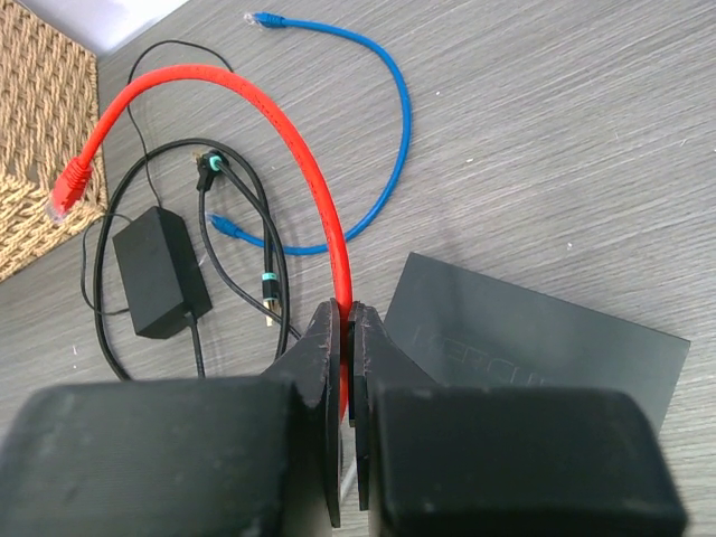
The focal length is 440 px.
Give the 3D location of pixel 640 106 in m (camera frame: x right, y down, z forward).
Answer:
(0.174, -0.100, 0.268)

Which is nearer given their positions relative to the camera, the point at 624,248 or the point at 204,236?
the point at 624,248

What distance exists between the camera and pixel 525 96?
0.989ft

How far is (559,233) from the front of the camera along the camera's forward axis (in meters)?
0.273

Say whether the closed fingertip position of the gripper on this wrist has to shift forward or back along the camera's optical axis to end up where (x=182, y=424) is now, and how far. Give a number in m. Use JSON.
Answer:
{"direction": "back", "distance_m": 0.117}

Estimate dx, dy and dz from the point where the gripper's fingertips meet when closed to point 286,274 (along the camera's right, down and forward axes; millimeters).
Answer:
(-52, -13, 184)

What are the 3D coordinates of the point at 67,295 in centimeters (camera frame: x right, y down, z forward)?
(-32.4, 3.1, 48.2)

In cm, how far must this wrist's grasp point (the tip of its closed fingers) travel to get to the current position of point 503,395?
11.7

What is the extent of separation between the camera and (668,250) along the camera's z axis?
0.246 metres

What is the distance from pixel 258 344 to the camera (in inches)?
13.97

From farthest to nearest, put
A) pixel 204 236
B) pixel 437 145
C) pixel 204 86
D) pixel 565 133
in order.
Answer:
pixel 204 86 > pixel 204 236 > pixel 437 145 > pixel 565 133

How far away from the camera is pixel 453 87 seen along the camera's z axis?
0.327 meters

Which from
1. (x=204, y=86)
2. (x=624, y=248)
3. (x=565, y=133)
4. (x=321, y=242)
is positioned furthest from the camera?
(x=204, y=86)

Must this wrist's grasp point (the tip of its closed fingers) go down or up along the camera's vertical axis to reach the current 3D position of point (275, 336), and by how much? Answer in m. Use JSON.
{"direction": "down", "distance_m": 0.036}

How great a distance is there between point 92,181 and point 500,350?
45.9cm

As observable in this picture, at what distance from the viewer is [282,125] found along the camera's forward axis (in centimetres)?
15.0

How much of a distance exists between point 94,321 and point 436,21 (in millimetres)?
434

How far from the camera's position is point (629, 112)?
27.0 centimetres

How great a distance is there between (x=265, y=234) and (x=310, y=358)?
0.275m

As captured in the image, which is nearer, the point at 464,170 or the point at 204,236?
the point at 464,170

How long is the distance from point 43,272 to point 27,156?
0.157m

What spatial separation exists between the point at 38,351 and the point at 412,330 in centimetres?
44.6

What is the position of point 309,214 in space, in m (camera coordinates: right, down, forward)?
(-0.041, -0.044, 0.360)

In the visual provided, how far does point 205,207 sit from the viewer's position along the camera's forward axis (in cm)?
41.6

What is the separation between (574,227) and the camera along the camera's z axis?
0.270m

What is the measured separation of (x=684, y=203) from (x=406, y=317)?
17.3cm
